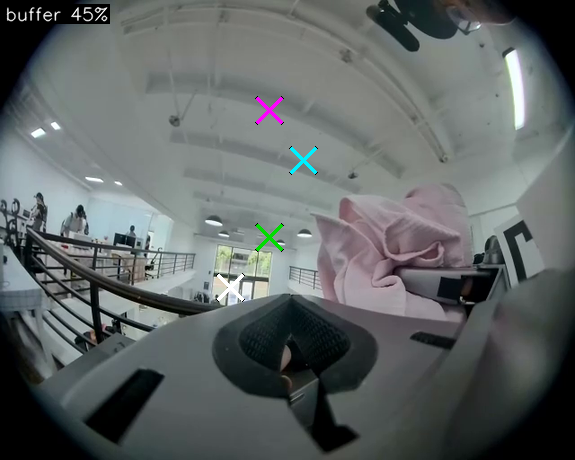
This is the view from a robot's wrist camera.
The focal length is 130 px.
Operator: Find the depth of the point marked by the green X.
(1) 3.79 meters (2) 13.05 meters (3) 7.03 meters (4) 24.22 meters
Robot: 3
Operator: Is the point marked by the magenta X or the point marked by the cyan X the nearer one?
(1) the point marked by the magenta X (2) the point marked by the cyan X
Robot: 1
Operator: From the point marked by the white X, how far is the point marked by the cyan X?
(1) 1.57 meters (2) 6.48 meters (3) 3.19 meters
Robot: 2
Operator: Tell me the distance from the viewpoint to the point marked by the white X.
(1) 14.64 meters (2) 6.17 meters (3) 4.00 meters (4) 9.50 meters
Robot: 2
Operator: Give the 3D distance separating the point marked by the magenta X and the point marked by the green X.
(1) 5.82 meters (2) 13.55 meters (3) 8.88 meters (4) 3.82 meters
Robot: 1
